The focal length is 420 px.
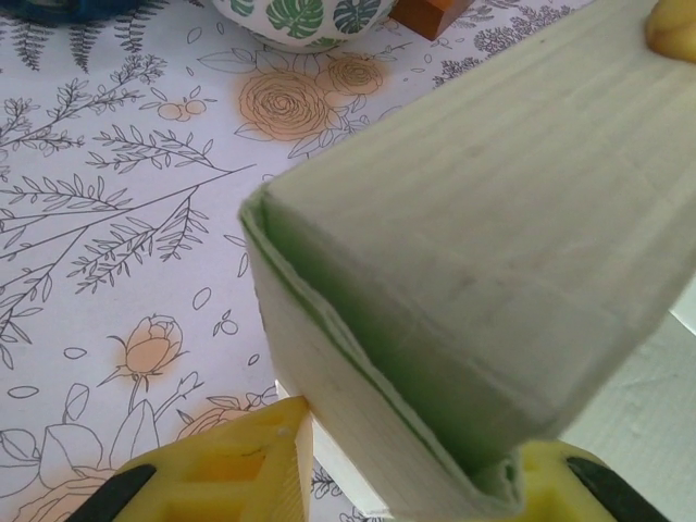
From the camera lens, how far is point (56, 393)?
12.1 cm

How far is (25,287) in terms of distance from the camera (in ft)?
0.435

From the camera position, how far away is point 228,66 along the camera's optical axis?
7.59 inches

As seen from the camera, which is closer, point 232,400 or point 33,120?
point 232,400

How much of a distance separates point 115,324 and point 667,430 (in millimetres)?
188

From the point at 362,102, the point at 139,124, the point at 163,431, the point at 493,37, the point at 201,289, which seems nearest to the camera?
the point at 163,431

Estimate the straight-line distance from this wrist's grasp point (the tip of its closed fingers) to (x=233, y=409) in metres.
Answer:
0.053

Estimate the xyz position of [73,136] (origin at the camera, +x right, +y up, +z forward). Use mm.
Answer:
(-107, 48, 161)

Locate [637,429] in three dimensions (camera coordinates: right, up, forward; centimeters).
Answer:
(9.7, -5.7, 14.2)

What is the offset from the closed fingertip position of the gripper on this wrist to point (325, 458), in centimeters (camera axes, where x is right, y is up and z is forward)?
(-0.9, -2.0, 2.3)

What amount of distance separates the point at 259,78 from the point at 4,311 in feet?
0.441

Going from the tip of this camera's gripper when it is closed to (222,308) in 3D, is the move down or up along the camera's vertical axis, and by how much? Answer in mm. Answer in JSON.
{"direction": "up", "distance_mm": 19}

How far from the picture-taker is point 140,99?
17.5 cm

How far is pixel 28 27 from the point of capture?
181 millimetres

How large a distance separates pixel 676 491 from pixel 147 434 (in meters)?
0.172

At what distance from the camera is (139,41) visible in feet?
0.622

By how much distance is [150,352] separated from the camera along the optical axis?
131mm

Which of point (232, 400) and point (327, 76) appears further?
point (327, 76)

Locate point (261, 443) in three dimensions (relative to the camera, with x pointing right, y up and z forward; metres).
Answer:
(-0.015, -0.031, 0.071)

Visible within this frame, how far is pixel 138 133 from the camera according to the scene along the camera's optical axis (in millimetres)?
167

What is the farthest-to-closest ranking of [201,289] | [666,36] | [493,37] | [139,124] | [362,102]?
[493,37] > [362,102] > [139,124] > [201,289] > [666,36]

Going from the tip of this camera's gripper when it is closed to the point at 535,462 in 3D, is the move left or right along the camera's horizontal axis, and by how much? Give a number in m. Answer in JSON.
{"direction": "right", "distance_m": 0.026}

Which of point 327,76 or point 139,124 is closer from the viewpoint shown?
point 139,124

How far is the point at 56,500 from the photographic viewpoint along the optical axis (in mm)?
110

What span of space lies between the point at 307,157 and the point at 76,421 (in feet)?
0.401

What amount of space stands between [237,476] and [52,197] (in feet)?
0.423

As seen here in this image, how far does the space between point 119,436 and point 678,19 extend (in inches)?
6.14
